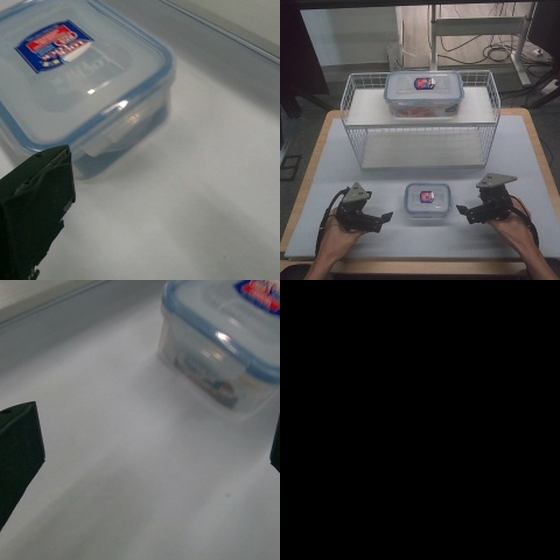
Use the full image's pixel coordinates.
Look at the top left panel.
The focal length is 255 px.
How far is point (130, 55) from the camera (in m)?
0.14
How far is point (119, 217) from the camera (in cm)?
14.4
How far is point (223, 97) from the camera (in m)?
0.18
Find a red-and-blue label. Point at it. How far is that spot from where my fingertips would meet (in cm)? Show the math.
Where the fingertips would meet: pixel (190, 154), depth ≈ 11.2 cm
Red-and-blue label: pixel (53, 44), depth ≈ 14.6 cm
Forward = object depth − fingertip depth = 14.6 − 11.2 = 3.4 cm
Right of the fingertips ≈ -7.6 cm
Down from the fingertips ≈ -6.2 cm
Total distance = √(forward² + right² + down²) = √(3.4² + (-7.6)² + (-6.2)²) = 10.4 cm
